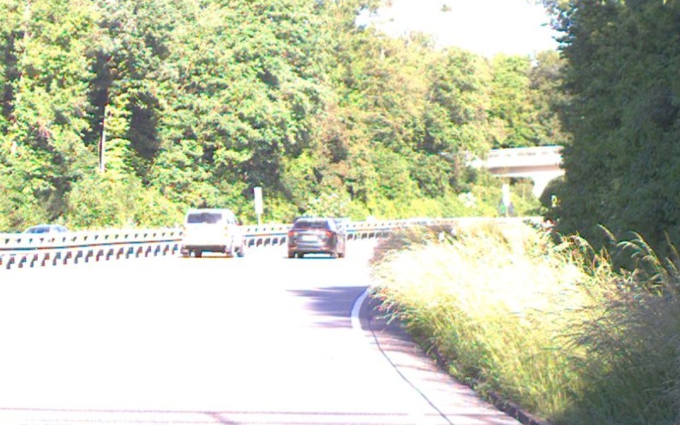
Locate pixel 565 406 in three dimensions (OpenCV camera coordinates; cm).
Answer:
(171, 146, 2238)

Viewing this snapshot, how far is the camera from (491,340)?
30159 mm

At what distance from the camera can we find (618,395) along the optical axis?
19.3 m

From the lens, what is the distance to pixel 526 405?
24.4 meters

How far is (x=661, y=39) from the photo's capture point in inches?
2084

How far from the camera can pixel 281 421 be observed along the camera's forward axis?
72.8 ft

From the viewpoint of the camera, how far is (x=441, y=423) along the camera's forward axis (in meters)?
22.4

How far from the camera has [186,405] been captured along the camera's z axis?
23.8 metres

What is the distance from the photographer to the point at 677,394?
1747cm

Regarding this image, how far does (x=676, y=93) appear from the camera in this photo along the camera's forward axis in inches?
1727
